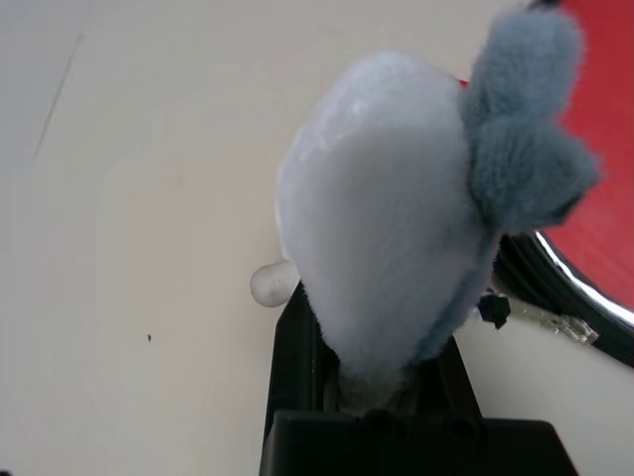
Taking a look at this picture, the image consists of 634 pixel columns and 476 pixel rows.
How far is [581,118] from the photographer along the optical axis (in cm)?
15.2

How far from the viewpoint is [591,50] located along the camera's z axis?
155 millimetres

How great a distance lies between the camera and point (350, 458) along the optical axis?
0.056m

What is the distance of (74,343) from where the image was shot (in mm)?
232

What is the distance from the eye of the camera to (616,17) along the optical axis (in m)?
0.154

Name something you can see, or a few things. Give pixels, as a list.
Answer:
- fluffy grey-white plush [387, 188]

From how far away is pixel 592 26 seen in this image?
156mm

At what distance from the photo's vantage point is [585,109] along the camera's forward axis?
15.2cm

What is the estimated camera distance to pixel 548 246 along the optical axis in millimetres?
151
